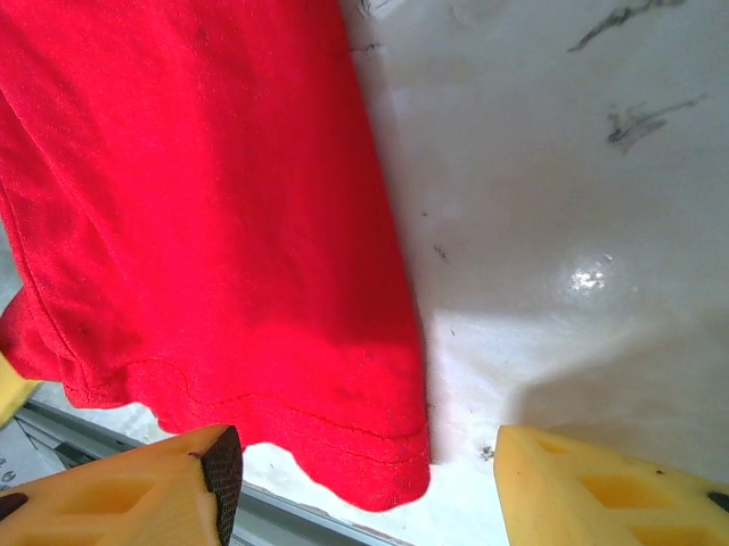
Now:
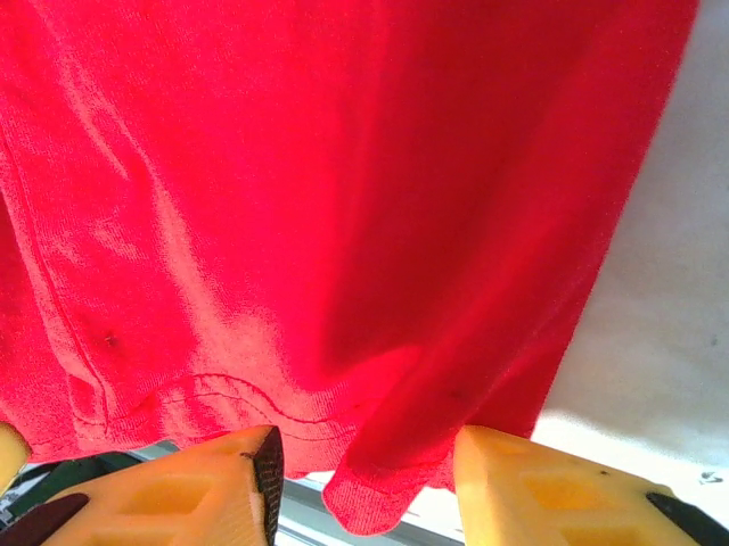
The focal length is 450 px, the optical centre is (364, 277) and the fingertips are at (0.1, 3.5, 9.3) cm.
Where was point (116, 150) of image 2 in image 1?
[70, 192]
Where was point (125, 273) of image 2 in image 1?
[88, 283]
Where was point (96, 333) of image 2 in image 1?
[72, 326]
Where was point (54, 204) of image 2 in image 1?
[35, 231]
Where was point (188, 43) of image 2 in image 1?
[103, 122]
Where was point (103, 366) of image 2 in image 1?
[79, 350]
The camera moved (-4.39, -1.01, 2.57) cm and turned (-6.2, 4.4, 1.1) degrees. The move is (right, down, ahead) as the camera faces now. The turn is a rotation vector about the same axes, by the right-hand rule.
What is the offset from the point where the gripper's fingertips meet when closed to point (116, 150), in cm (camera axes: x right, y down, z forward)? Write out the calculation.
Same point in image 1: (70, 192)
Lens distortion: small
Without the rotation = (70, 192) rotated by (6.2, -4.4, -1.1) degrees = (7, 140)
Disparity in x = 7 − 116 = -109 px
Pixels from centre = 7 − 364 = -357 px
Depth = (focal length × move right − pixels from centre × move ahead) / disparity = (450 × (-4.39) − (-357) × 2.57) / (-109) = (-1975.5 − (-917.49)) / (-109) = -1058.01 / (-109) = 9.7 cm
Right of the camera = (x − centre x) × depth / focal length = (116 − 364) × 9.7 / 450 = -5.3 cm
Down from the camera = (y − centre y) × depth / focal length = (150 − 277) × 9.7 / 450 = -2.7 cm
From the fingertips = (right, down, depth) − fingertips = (-5.3, -2.7, 9.7) − (0.1, 3.5, 9.3) = (-5.4, -6.2, 0.4) cm
Between the fingers? no
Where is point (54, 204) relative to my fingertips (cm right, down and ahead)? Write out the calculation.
Same point in image 1: (35, 231)
Lens distortion: small
Without the rotation = (35, 231) rotated by (6.2, -4.4, -1.1) degrees = (-29, 184)
Disparity in x = -29 − 54 = -83 px
Pixels from centre = -29 − 364 = -393 px
Depth = (focal length × move right − pixels from centre × move ahead) / disparity = (450 × (-4.39) − (-393) × 2.57) / (-83) = (-1975.5 − (-1010.01)) / (-83) = -965.49 / (-83) = 11.6 cm
Right of the camera = (x − centre x) × depth / focal length = (54 − 364) × 11.6 / 450 = -8.0 cm
Down from the camera = (y − centre y) × depth / focal length = (204 − 277) × 11.6 / 450 = -1.9 cm
From the fingertips = (right, down, depth) − fingertips = (-8.0, -1.9, 11.6) − (0.1, 3.5, 9.3) = (-8.1, -5.4, 2.3) cm
Between the fingers? no
